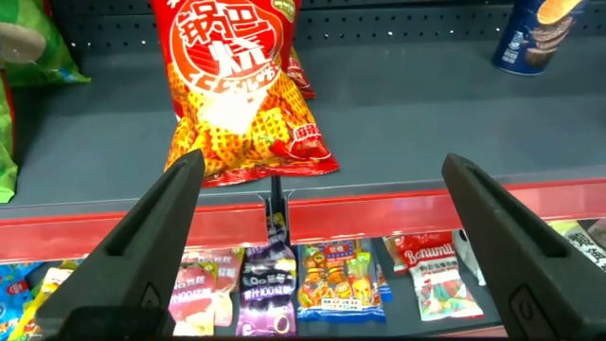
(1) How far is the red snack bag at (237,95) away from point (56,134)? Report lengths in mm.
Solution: 225
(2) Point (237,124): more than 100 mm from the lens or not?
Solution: Yep
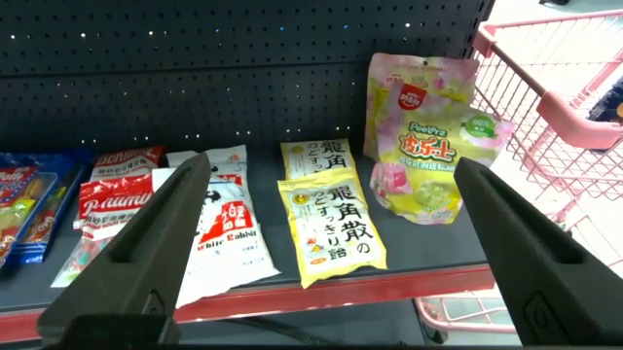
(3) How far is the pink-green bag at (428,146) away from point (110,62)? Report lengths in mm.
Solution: 486
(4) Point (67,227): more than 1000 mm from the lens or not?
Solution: Nope
